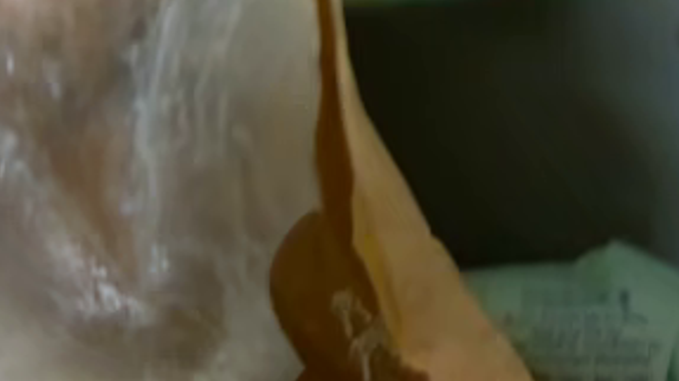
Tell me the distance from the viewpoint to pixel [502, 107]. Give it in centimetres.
13.5
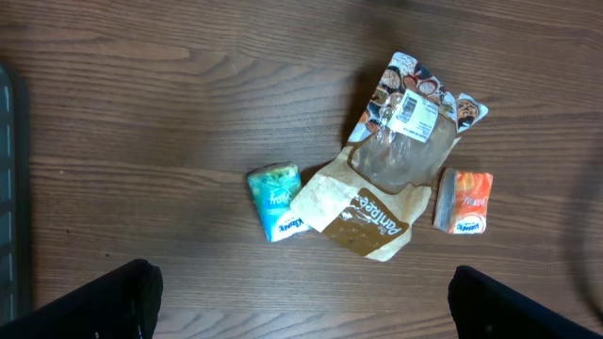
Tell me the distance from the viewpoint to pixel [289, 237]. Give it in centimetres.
34.9
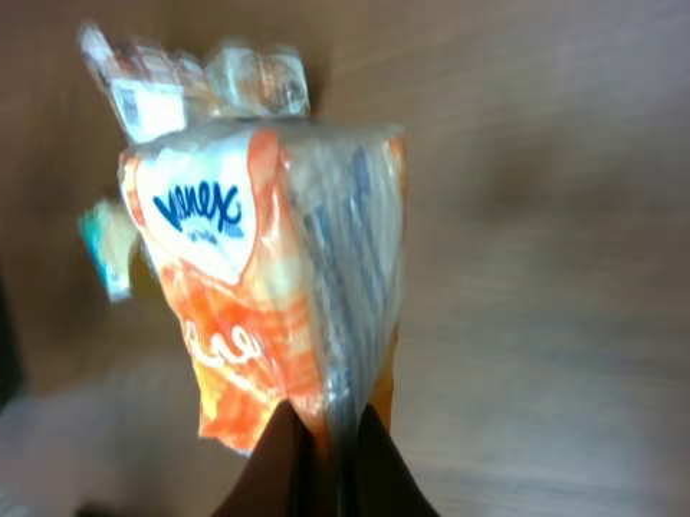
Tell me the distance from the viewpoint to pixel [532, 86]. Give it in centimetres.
25.0
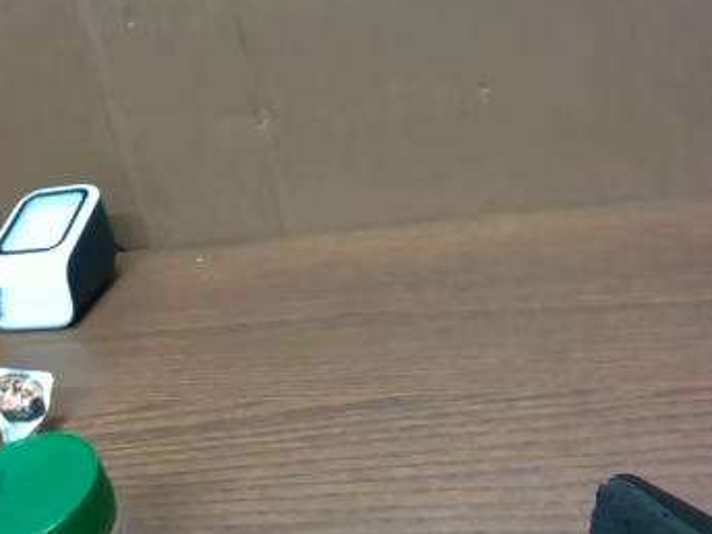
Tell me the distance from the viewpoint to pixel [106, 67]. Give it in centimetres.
60.1
